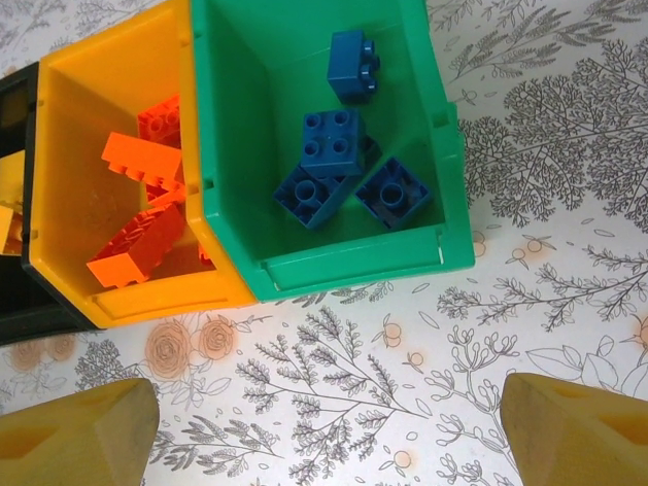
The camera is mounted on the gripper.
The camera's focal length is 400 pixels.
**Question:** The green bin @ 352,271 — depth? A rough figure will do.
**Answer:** 21 cm.

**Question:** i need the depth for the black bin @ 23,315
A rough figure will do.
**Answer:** 28 cm.

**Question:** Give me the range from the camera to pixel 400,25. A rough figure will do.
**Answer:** 26 cm.

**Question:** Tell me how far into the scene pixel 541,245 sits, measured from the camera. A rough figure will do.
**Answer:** 21 cm.

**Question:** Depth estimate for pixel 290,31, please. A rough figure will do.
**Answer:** 25 cm.

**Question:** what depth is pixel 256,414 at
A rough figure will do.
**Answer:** 25 cm.

